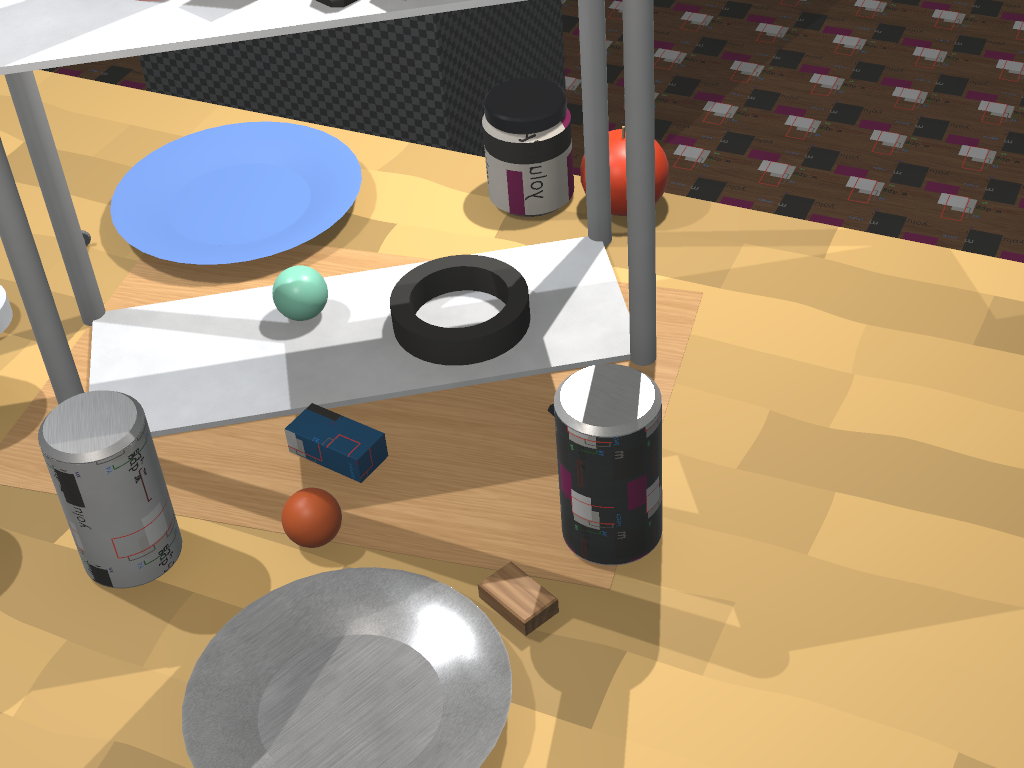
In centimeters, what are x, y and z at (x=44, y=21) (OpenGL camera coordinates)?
(-29.0, 22.5, -97.2)

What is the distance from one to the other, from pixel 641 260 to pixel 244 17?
32.0cm

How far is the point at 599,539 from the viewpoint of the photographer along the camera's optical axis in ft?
3.258

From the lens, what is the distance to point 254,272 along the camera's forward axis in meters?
1.279

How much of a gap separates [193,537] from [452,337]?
240mm

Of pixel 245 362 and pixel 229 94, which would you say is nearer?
pixel 245 362

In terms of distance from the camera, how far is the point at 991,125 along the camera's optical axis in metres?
3.033

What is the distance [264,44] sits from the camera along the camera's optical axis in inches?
99.38

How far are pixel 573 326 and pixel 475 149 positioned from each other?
1.445 m

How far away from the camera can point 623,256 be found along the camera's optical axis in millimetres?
1263

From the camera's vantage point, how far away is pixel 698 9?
345.9 centimetres

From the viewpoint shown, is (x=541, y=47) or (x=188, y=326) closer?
(x=188, y=326)

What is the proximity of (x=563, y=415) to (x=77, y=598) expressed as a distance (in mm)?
346

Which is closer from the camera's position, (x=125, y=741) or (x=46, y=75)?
(x=125, y=741)

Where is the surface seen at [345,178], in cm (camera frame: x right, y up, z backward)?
(-14.3, 17.7, -134.8)

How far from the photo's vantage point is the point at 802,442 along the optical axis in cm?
108.8

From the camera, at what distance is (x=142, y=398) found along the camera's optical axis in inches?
45.73
